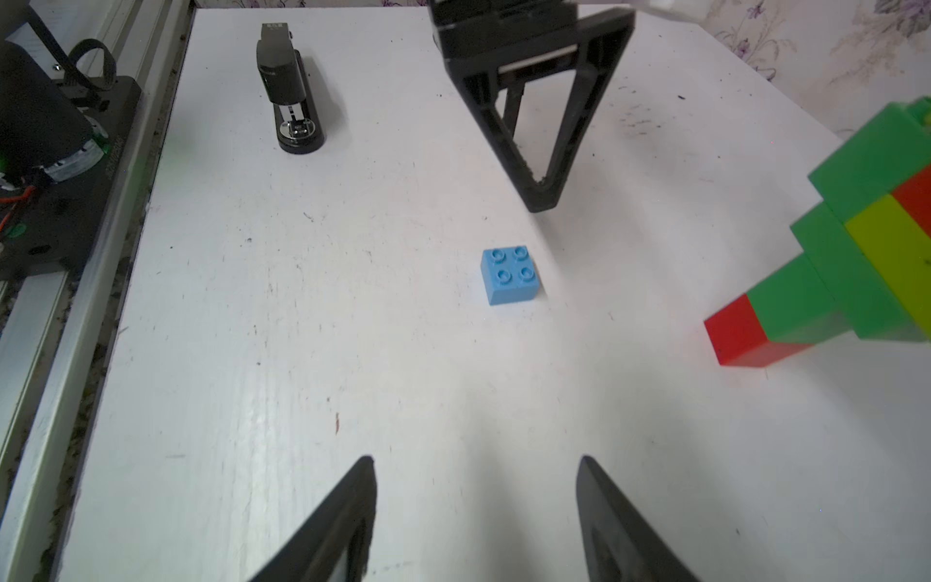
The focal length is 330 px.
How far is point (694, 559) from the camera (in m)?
0.16
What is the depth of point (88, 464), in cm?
15.9
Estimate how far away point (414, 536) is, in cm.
15.7
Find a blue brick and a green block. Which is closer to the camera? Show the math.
Blue brick: at (511, 274), depth ≈ 22.0 cm
Green block: at (856, 261), depth ≈ 15.1 cm
Depths: 15.1 < 22.0
Closer: green block
